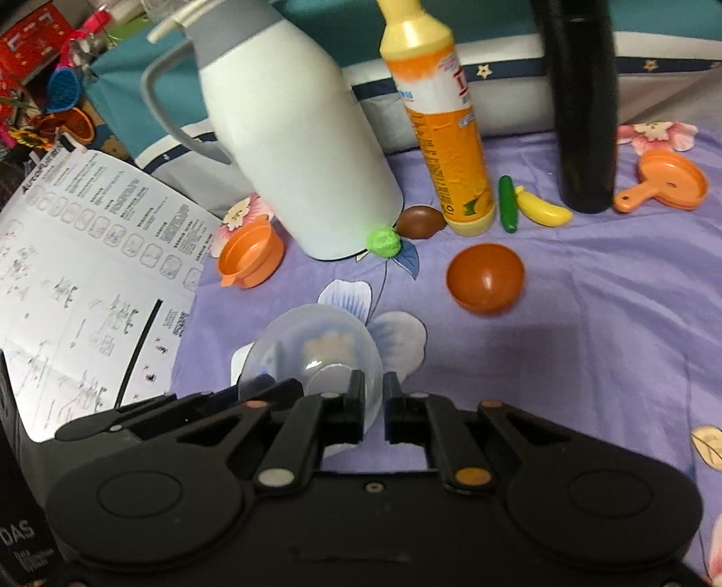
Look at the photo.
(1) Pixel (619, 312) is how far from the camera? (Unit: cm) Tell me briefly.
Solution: Along the camera's viewing axis, pixel (619, 312) is 22.3 centimeters out.
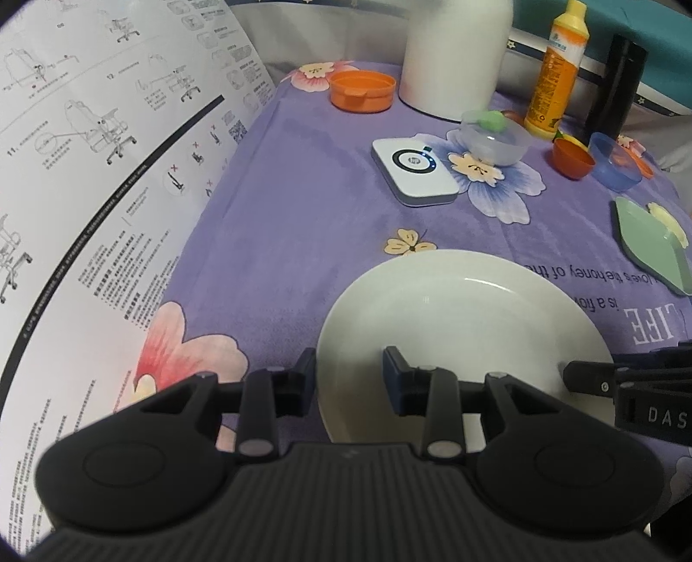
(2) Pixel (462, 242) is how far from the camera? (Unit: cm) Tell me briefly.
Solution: Along the camera's viewing axis, pixel (462, 242) is 25.4 centimeters out.
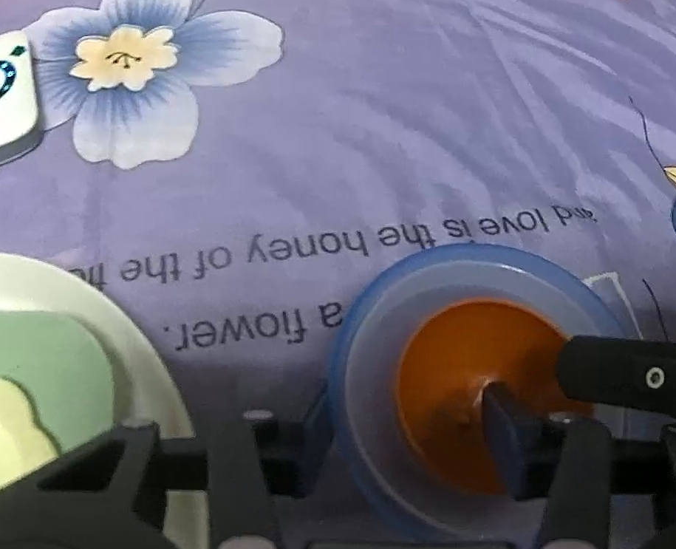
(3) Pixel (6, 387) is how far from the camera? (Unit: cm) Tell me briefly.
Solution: Along the camera's viewing axis, pixel (6, 387) is 16.8 centimeters out.
